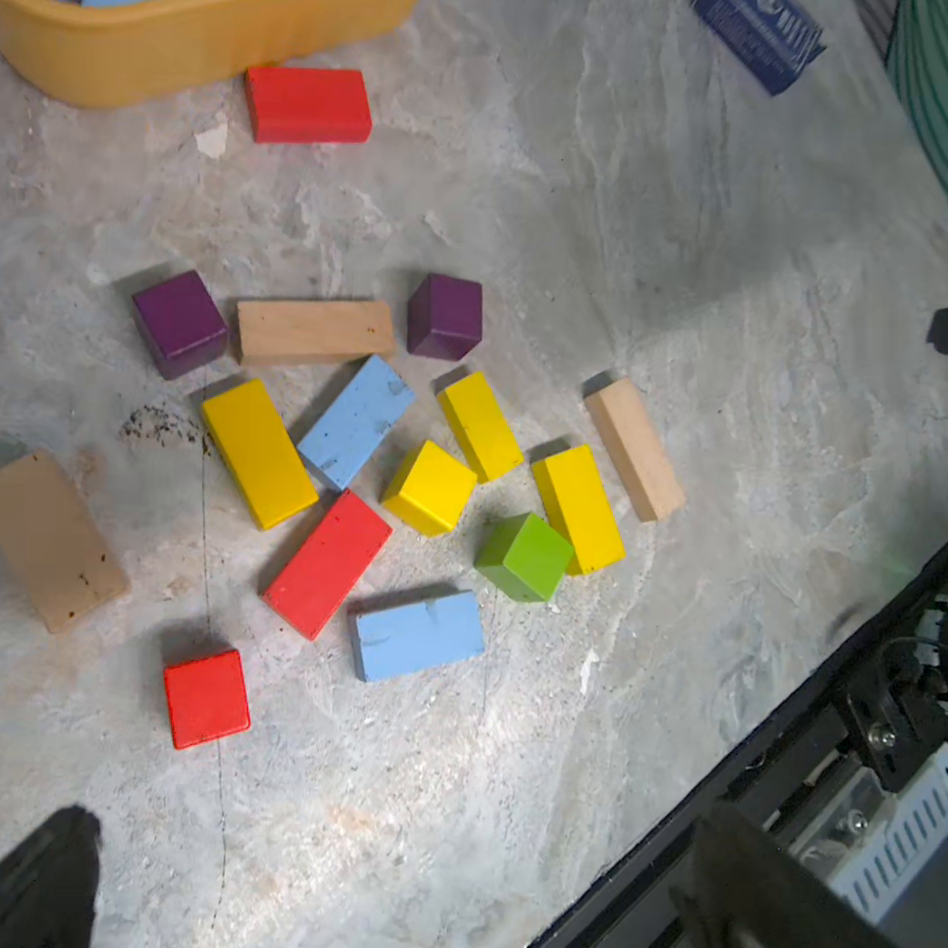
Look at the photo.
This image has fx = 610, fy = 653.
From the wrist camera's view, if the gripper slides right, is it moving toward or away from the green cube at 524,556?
toward
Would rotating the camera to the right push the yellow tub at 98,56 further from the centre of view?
yes
